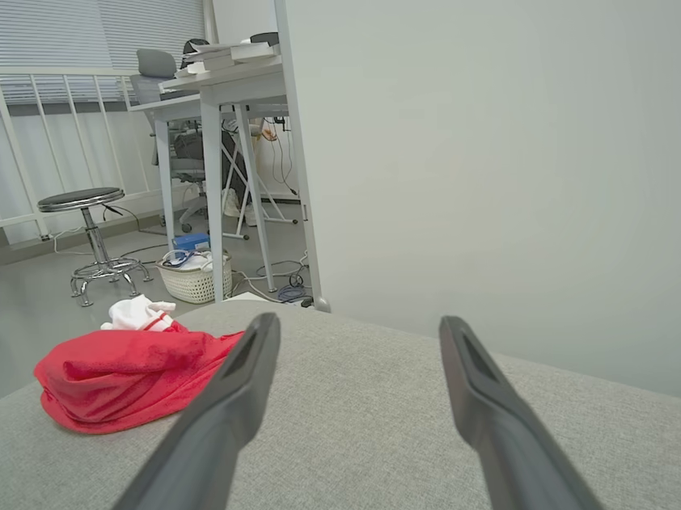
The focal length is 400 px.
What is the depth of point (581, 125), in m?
0.49
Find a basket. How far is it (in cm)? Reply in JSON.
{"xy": [189, 284], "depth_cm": 156.0}
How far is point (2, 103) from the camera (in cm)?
223.1
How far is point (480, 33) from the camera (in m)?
0.52
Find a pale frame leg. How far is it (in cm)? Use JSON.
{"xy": [261, 233], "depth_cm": 158.6}
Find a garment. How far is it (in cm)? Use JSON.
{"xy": [121, 377], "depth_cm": 35.1}
